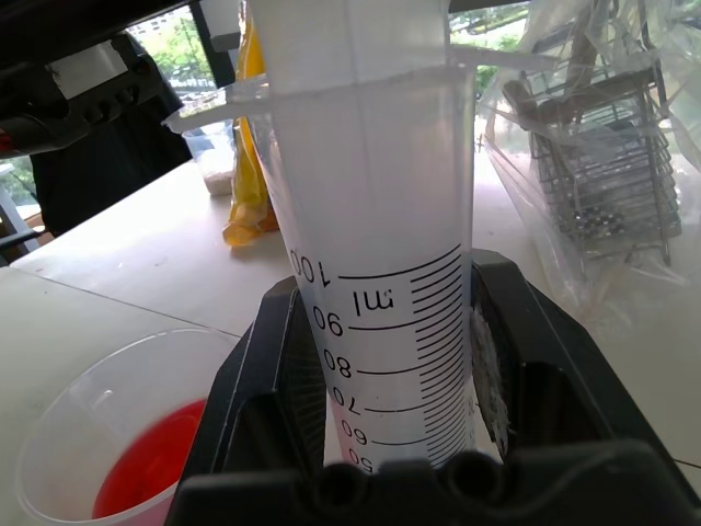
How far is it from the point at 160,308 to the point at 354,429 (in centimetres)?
36.9

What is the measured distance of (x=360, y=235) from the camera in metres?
0.067

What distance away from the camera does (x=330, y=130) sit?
0.062 meters

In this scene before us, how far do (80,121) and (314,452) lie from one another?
82mm

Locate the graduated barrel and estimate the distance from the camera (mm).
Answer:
[383, 285], 70 mm

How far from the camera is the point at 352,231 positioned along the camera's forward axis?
0.067 metres

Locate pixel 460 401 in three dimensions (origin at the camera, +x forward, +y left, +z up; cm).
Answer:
(8.8, -2.3, -2.8)

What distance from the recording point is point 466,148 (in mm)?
69

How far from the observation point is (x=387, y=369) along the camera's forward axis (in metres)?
0.078

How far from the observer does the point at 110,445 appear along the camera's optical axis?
220 mm

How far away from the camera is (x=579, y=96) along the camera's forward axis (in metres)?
0.274

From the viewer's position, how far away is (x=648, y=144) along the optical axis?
26.5 centimetres

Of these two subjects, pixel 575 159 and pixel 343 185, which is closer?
pixel 343 185

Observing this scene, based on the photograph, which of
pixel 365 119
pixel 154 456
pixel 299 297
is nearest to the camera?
pixel 365 119

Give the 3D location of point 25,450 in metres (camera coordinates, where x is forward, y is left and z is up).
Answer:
(0.178, 0.134, -0.079)

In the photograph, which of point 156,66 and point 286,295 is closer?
point 286,295

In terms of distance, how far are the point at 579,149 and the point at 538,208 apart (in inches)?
1.94
